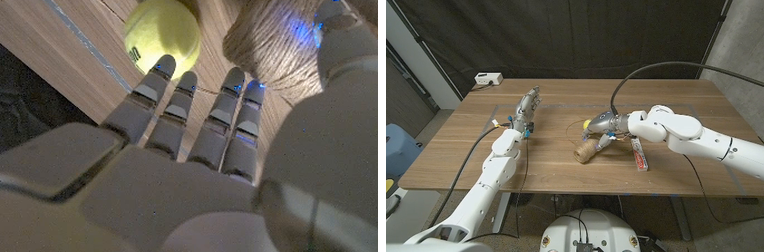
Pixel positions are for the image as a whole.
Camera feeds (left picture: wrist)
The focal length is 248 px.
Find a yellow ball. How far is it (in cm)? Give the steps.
Location: (161, 29)
Edges: (125, 30), (201, 41)
Size in pixels = √((201 - 125)² + (41 - 30)²) = 77 px
True size ≈ 6.3 cm
Distance from the camera = focal length · true size / size in pixels = 248 · 6.3 / 77 = 20.3 cm
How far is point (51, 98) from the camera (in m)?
0.563
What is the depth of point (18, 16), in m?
0.362
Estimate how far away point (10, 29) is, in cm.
41.0
